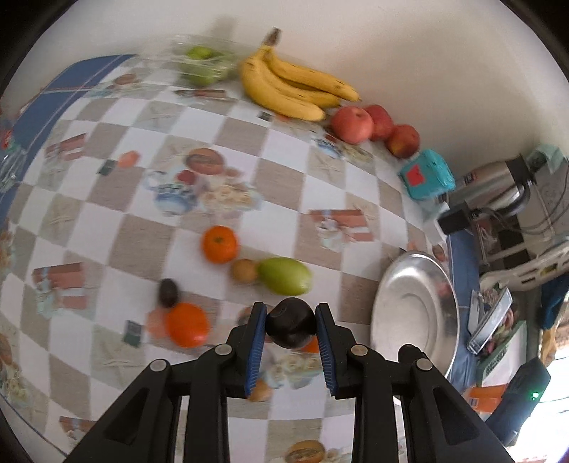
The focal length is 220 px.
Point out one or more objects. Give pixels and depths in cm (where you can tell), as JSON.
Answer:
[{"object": "small brown fruit", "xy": [244, 271], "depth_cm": 20.3}, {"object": "steel flask", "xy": [498, 186]}, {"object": "dark round fruit", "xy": [290, 329], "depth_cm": 10.8}, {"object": "teal packet", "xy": [426, 175], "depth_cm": 33.0}, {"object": "green fruit", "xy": [284, 276], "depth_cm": 20.4}, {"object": "empty steel bowl", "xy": [414, 314], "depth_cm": 29.9}]

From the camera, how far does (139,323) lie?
168mm

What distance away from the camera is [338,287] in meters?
0.260

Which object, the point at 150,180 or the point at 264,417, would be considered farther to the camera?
the point at 150,180

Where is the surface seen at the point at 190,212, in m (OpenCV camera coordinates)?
(-0.106, -0.041, 0.220)

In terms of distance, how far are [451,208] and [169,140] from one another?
478 millimetres

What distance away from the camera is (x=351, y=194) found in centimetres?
31.2

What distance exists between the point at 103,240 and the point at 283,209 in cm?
21.6

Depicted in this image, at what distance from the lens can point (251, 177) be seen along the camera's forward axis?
258 mm

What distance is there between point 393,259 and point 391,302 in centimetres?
6.7

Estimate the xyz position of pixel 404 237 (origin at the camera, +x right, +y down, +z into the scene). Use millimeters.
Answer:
(197, -23, 333)

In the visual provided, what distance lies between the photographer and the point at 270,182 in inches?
10.43

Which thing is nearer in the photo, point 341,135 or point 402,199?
point 341,135

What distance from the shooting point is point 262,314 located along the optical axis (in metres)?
0.108

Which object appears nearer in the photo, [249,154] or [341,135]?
[249,154]

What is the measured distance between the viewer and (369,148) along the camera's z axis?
374 mm

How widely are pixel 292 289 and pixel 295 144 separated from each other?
0.215 meters

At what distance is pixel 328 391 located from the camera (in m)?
0.216
